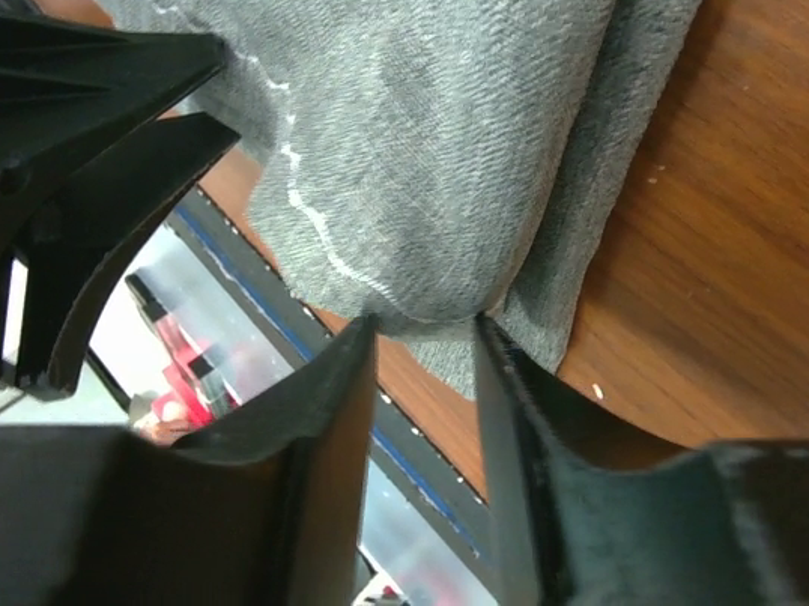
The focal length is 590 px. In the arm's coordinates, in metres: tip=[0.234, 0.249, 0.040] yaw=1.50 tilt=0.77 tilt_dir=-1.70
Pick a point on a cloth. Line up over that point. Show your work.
Cloth: pixel (454, 50)
Going straight down, the gripper lands at: (423, 325)
Gap right in the image ~ -0.007 m (as if seen from straight overhead; perspective puts the point's pixel right of the landing spot)
Gap up in the image ~ 0.066 m
Image right, in the arm's axes = (cos(yaw), sin(yaw)) = (cos(1.50), sin(1.50)) = (0.071, 0.997)
Image up, in the arm's axes = (-sin(yaw), cos(yaw)) = (-0.997, 0.071)
Move = gap right * image right + gap up * image up = -0.007 * (0.071, 0.997) + 0.066 * (-0.997, 0.071) = (-0.066, -0.002) m
Target = tip + move = (0.234, 0.249) + (-0.066, -0.002) = (0.168, 0.247) m
Distance to move = sqrt((-0.066)**2 + (-0.002)**2) = 0.066 m
Lined up before the move (within 0.02 m)? 0.066 >= 0.02, so no
